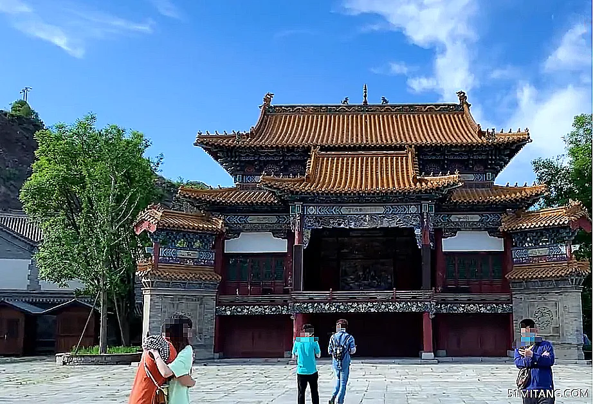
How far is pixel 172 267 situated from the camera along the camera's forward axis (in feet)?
72.2

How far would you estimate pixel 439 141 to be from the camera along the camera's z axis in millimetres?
25125

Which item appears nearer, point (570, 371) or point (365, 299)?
point (570, 371)

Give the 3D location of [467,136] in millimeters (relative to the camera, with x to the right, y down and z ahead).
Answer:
(6954, -2674, 25844)

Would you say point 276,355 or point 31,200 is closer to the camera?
point 276,355

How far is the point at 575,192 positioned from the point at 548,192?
6521mm

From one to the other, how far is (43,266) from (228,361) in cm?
1008

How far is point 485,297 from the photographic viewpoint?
72.1 ft

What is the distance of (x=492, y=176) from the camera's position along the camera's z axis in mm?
25062

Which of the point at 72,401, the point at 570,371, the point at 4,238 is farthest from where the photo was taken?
the point at 4,238

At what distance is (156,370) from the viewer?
17.8 ft

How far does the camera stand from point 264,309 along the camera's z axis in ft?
73.2

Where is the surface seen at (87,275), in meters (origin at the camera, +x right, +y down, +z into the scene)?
(-8.42, 2.96, 25.62)

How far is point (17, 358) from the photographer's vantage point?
2745cm

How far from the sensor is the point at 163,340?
5.50 metres

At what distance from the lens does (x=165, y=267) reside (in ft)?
71.8

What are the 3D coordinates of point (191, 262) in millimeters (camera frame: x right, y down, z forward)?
(-3722, 2128, 22547)

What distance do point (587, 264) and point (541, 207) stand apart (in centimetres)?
823

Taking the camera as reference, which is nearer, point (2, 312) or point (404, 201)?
point (404, 201)

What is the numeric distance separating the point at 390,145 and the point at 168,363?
21.2m

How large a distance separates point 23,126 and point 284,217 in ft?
169

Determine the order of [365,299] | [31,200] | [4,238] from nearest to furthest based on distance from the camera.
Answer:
[365,299] < [31,200] < [4,238]

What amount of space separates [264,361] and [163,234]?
5630 millimetres
